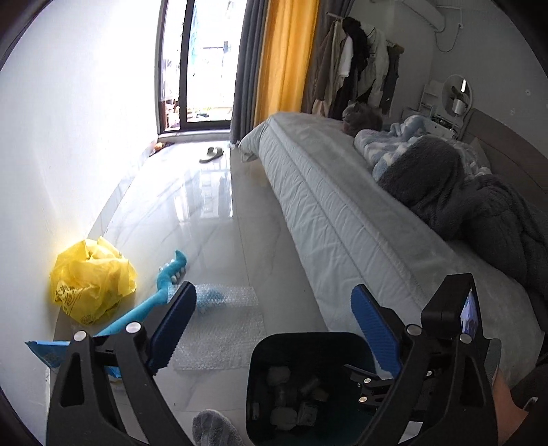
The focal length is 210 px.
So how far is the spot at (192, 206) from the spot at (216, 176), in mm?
344mm.
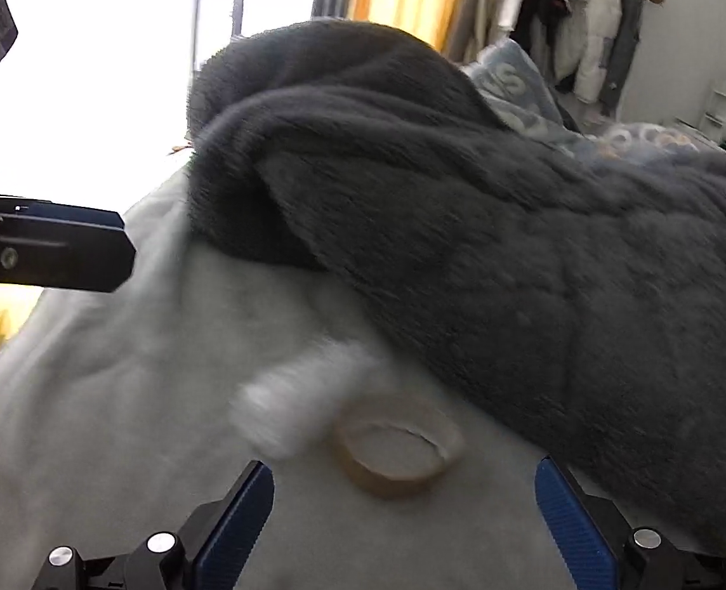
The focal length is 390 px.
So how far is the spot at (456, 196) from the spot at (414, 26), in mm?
1769mm.
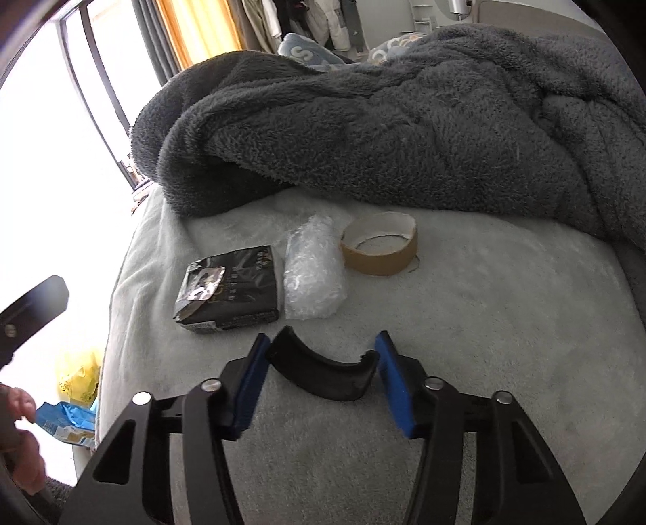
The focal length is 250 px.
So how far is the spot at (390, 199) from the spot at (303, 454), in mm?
181mm.
